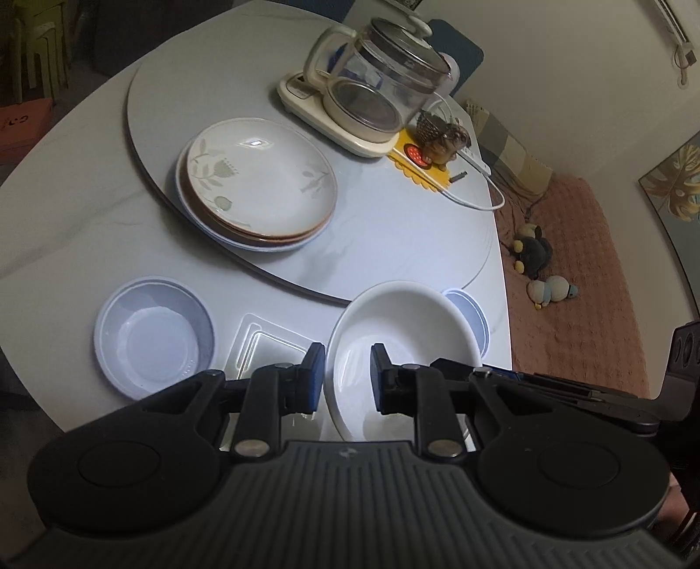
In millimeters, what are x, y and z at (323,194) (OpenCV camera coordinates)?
(-34, -100, 400)

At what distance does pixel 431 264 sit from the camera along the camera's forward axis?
508mm

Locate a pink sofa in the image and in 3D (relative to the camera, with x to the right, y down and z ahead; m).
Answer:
(579, 280), at (1.158, 0.028, 1.374)

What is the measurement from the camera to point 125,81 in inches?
15.38

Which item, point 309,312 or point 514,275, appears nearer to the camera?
point 309,312

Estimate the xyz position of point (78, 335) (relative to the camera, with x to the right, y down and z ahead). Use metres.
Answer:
(-0.272, 0.060, 0.241)

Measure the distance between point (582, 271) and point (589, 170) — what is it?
872mm

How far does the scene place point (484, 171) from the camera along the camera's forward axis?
77.7cm

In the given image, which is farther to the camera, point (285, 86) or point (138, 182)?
point (285, 86)

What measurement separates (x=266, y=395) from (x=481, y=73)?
6.433 feet

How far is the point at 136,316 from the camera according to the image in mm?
285

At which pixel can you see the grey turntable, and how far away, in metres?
[394, 226], 0.502 metres

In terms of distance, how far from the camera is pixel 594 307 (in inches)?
49.26

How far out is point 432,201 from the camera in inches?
23.32

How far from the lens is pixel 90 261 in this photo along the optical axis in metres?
0.276

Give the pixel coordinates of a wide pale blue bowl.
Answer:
[154,337]

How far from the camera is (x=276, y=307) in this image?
0.372 meters

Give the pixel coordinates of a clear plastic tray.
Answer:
(266, 345)

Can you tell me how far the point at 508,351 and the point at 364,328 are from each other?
0.470 m

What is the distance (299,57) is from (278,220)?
513 mm

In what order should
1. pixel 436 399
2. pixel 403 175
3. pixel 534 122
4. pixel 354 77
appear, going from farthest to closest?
pixel 534 122 > pixel 403 175 > pixel 354 77 > pixel 436 399
